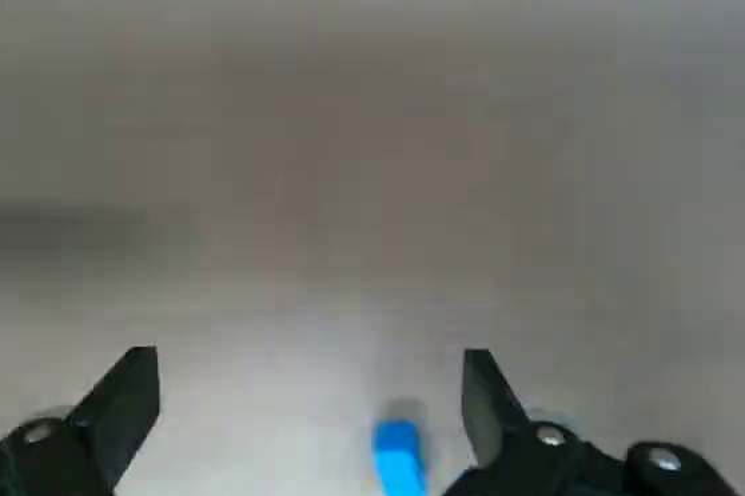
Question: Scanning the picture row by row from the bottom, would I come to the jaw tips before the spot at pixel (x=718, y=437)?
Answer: No.

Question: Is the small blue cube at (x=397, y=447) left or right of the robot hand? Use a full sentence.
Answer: Measured against the claw, the small blue cube at (x=397, y=447) lies right.

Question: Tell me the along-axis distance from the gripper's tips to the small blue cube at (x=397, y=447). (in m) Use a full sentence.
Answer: Looking down the gripper's axis, the fingertips are behind the small blue cube at (x=397, y=447) by 0.099 meters.

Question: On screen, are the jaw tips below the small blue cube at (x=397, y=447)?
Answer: No.

